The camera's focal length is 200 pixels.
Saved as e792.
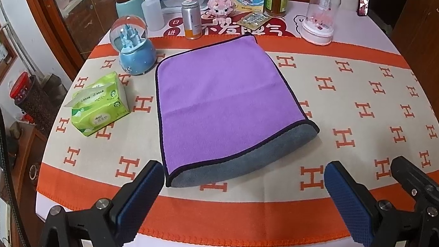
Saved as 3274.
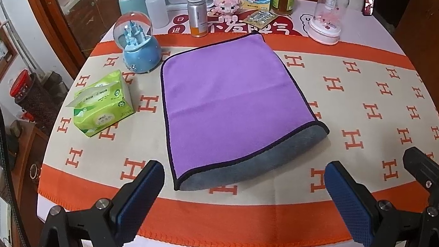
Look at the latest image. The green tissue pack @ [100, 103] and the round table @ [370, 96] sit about 62.7 centimetres from each other.
